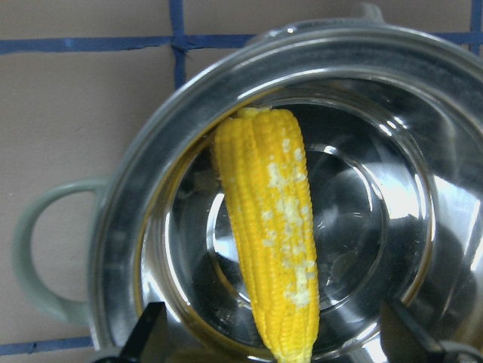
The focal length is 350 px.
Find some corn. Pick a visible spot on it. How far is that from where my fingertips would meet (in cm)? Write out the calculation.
Where the fingertips would meet: at (270, 308), depth ≈ 16.0 cm
Corn: at (259, 144), depth ≈ 18.6 cm
Ahead = object depth - fingertip depth = 18.6 - 16.0 = 2.6 cm
Right of the fingertips ≈ -0.4 cm
Down from the fingertips ≈ -7.8 cm
Total distance = √(ahead² + right² + down²) = √(2.6² + (-0.4)² + (-7.8)²) = 8.2 cm
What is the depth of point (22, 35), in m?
0.247
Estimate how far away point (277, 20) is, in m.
0.265
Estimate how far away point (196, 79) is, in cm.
14.4
